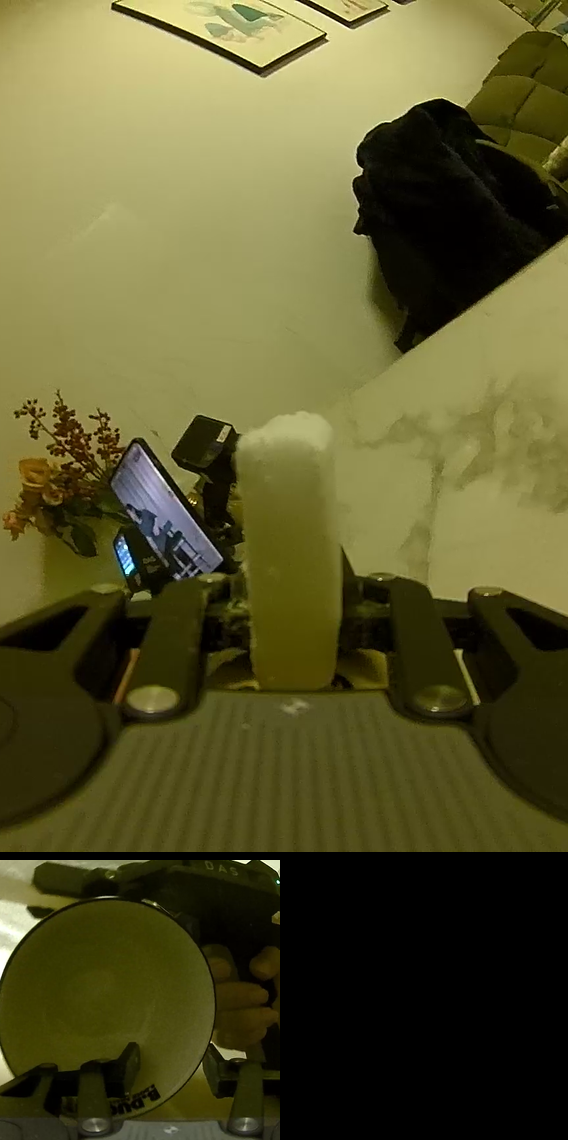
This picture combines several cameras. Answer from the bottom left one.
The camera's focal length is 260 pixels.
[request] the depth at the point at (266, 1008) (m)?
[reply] 0.192 m
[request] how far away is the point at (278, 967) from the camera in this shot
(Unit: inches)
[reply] 7.3 in
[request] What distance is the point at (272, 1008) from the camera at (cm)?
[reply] 19.4 cm
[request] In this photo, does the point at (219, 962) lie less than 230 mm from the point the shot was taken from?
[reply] yes
